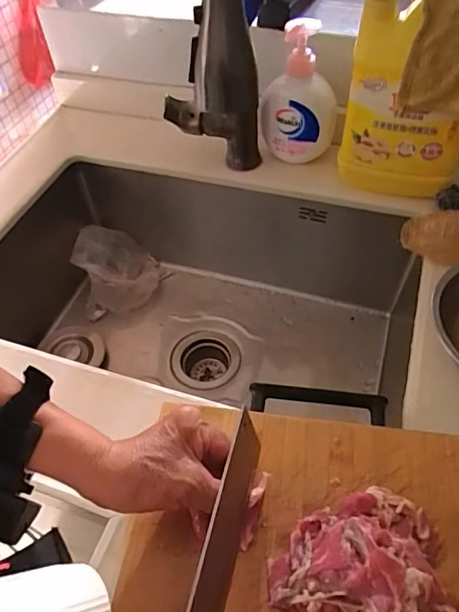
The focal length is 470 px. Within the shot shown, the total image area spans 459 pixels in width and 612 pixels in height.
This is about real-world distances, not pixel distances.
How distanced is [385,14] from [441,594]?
0.528 metres

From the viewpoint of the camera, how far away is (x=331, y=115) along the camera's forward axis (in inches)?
25.15

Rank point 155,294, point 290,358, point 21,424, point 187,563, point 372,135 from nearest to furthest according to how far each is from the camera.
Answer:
1. point 21,424
2. point 187,563
3. point 372,135
4. point 290,358
5. point 155,294

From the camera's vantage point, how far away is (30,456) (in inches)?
12.39

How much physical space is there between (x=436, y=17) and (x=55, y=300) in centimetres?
66.3

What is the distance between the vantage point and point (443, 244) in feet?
1.734

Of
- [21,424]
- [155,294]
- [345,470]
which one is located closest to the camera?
[21,424]

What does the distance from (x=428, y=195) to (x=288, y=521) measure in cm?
44.9

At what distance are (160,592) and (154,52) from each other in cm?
70.2

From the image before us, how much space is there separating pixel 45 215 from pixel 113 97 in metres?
0.227

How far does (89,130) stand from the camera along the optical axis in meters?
0.828

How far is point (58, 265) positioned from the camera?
0.793 m

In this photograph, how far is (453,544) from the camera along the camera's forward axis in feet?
1.150

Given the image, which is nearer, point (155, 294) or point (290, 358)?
point (290, 358)

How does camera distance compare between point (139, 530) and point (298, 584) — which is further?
point (139, 530)

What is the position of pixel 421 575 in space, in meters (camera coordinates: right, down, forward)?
(0.127, 0.178, 0.313)

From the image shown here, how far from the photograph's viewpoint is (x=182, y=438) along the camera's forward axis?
12.85 inches

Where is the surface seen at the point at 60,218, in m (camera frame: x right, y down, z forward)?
(-0.279, -0.145, 0.782)

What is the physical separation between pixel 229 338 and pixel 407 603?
0.504 m

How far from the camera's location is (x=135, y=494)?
31.0cm

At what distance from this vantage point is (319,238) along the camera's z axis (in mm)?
726

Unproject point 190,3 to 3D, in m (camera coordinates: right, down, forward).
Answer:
(-0.065, -0.499, 0.785)

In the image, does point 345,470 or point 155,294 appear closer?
point 345,470
